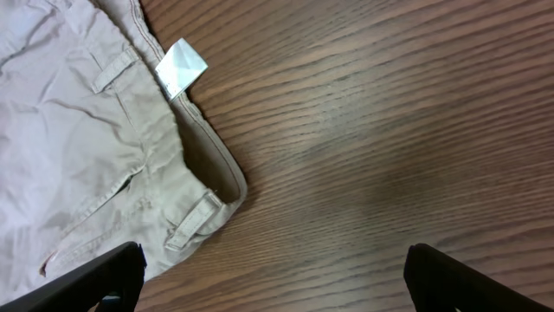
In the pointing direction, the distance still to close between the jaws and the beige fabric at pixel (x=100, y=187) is 6.2 in.
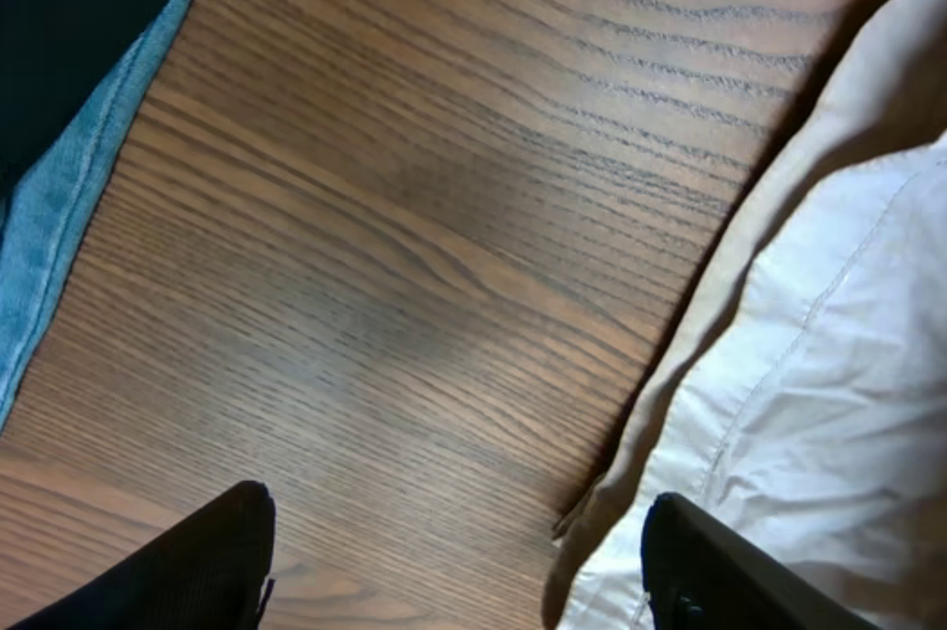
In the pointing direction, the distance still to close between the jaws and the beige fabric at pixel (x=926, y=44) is 4.7 in.
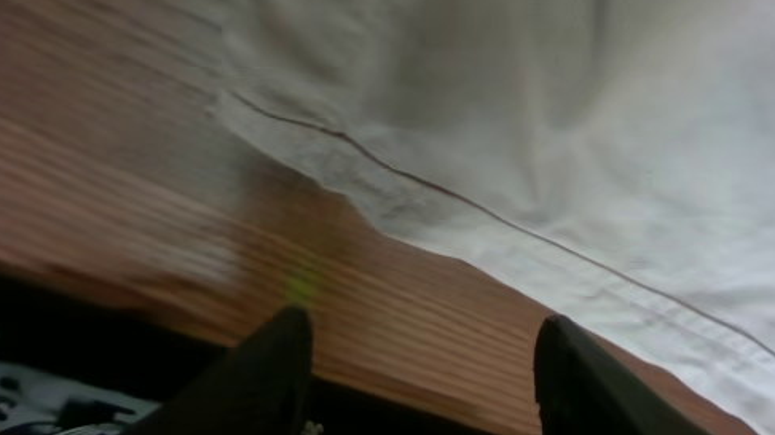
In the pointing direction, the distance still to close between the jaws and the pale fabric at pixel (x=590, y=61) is 1.8 in.
